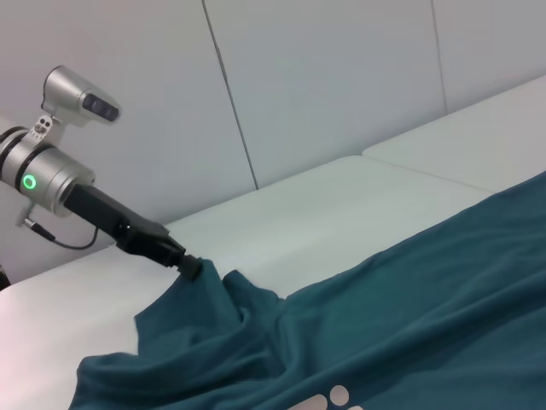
Taking depth into account, point (468, 39) and point (266, 249) are 560 mm apart.
In the comparison between point (358, 327) and point (423, 44), the closer to the camera is point (358, 327).
The scene depth at point (266, 249) is 614 mm.
Point (331, 380) has a depth from the camera of 372 mm.
Out of point (468, 39) and point (15, 202), closest to the camera is point (15, 202).
Measured point to point, point (28, 49) and point (423, 44) are 604 mm apart.
Point (28, 49) lies at roughly 675 mm from the camera.
